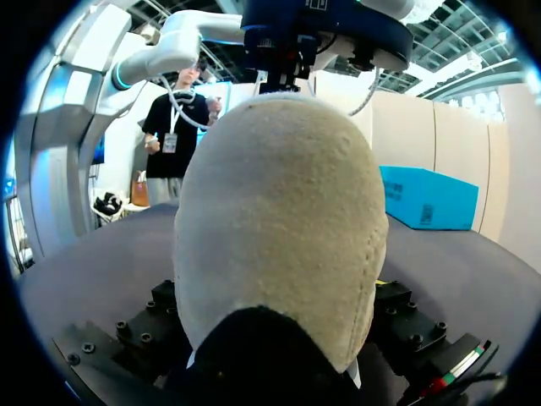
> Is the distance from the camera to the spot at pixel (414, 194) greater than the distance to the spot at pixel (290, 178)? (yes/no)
Yes.
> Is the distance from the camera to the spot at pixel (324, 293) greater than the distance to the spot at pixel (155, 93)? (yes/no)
No.
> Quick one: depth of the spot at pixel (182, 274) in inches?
~1.9 inches.
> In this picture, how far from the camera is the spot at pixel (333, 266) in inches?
~1.7 inches.
